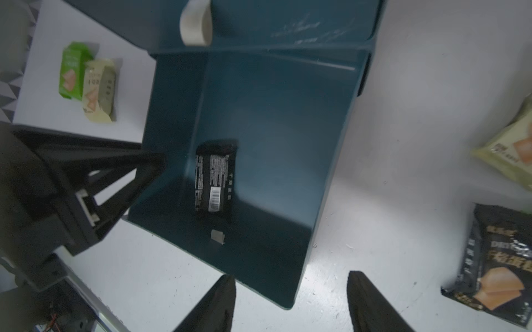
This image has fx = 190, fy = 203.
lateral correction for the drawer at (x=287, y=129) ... right
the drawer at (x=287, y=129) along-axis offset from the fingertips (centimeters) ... 13.6
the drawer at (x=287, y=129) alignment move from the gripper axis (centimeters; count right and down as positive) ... 1.3, -3.4
